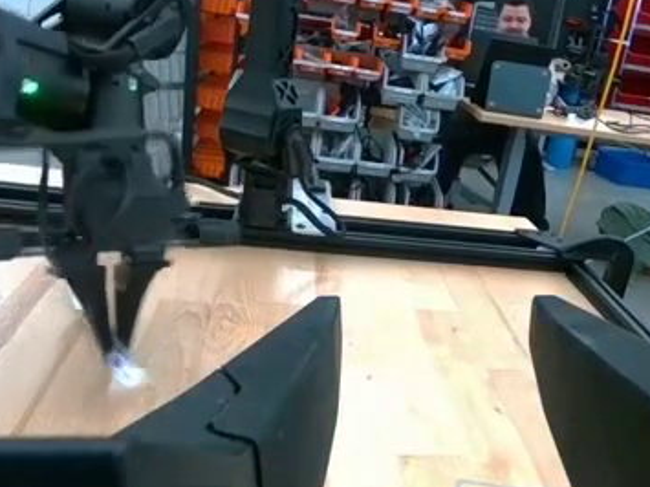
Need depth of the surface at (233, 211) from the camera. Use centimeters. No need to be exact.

70 cm.

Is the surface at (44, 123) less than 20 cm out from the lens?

No.

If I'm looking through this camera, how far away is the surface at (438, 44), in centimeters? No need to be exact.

210 cm.

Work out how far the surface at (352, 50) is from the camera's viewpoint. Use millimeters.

2134 mm.

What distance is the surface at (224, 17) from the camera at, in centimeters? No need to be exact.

251 cm.

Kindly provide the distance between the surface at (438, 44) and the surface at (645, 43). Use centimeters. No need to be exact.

224 cm.

